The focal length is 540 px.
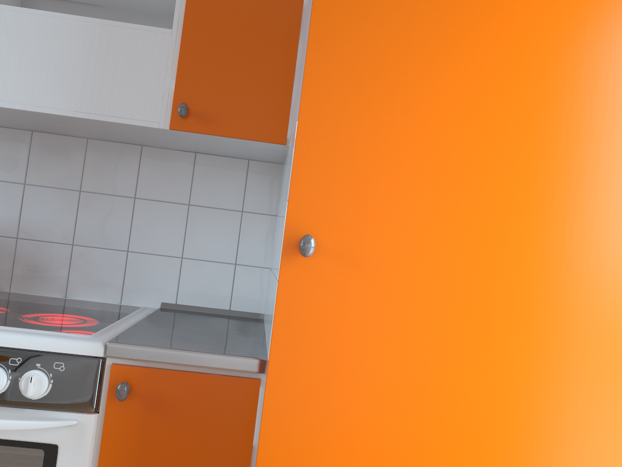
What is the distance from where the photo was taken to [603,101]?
0.98m

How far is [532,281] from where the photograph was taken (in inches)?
38.0

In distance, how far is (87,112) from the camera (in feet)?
5.00

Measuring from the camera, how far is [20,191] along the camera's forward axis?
6.04 ft

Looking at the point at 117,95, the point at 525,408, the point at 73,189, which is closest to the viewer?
the point at 525,408

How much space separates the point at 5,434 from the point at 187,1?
3.94 feet

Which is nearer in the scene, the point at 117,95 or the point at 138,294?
the point at 117,95

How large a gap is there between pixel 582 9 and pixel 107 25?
1209mm

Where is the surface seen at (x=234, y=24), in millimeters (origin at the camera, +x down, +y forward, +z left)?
(-585, 1550, 175)

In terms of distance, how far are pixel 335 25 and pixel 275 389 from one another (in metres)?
0.67

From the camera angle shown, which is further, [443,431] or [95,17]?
[95,17]

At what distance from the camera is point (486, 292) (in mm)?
965

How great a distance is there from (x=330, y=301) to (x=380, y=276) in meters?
0.10

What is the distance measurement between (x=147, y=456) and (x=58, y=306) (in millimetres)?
634

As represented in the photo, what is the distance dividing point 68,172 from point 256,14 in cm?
85

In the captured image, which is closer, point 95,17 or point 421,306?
point 421,306

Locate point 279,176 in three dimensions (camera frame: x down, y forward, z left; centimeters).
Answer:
(-18, 191, 6)

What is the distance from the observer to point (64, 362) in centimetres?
118

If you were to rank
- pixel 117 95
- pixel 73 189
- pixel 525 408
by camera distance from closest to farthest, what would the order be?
pixel 525 408, pixel 117 95, pixel 73 189

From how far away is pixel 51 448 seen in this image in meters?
1.18

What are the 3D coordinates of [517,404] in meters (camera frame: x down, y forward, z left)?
(0.31, 0.96, -0.39)

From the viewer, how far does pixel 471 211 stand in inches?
38.3

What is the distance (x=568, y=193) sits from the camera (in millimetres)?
971
